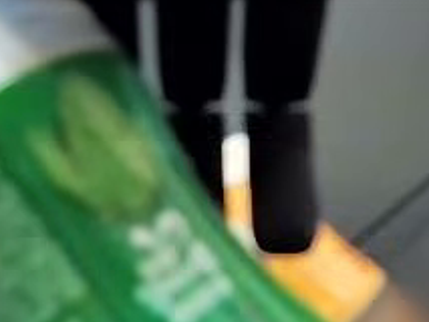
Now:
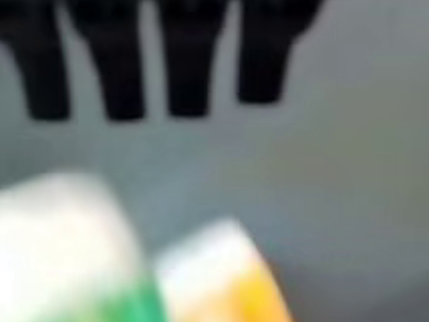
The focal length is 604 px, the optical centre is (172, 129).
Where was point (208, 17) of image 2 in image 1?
on the gripper
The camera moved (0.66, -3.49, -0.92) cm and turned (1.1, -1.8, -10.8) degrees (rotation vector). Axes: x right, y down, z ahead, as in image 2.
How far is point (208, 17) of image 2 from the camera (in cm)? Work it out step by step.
Same point in image 1: it moves with the camera, so can't triangulate
Depth: about 8.9 cm
